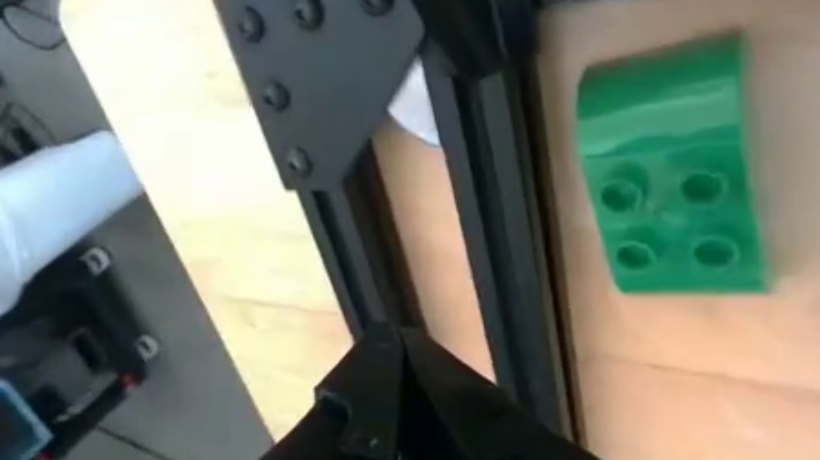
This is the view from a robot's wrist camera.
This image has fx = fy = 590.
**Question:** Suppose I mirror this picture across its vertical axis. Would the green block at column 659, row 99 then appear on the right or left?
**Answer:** Left.

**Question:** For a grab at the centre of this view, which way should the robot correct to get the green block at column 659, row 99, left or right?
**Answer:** Right.

